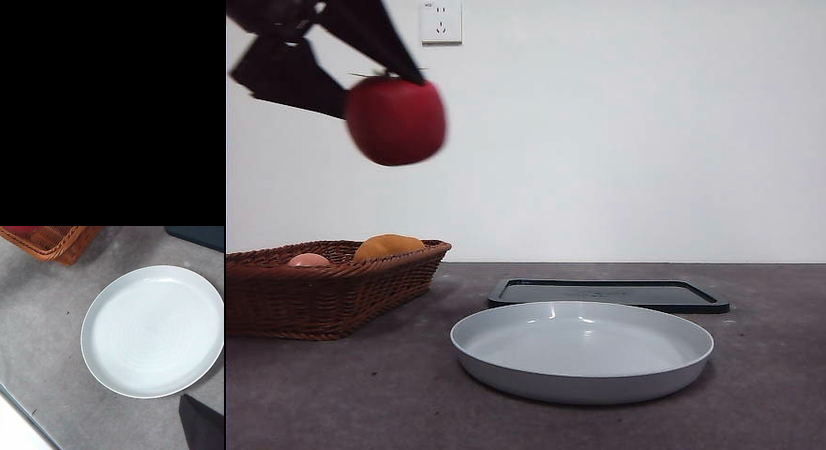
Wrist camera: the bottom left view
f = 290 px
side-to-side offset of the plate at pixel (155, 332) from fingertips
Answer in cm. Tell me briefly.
From here, 8.6 centimeters to the right.

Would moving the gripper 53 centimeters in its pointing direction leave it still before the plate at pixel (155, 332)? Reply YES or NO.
NO

